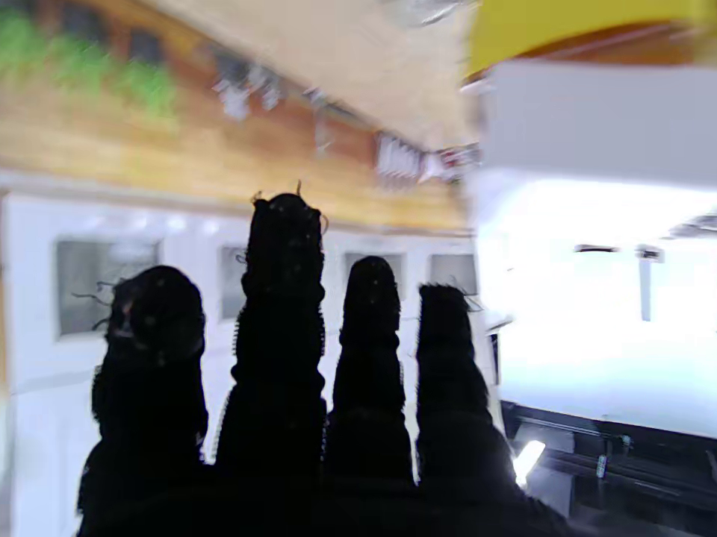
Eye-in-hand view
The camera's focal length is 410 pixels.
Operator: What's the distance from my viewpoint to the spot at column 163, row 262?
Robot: 54.9 cm.
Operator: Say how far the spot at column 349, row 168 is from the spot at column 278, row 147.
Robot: 20.0 cm.
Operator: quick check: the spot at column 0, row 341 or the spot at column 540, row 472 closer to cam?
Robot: The spot at column 0, row 341.
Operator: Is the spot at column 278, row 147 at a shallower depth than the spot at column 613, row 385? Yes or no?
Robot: Yes.
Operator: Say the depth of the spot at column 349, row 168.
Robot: 90.0 cm.
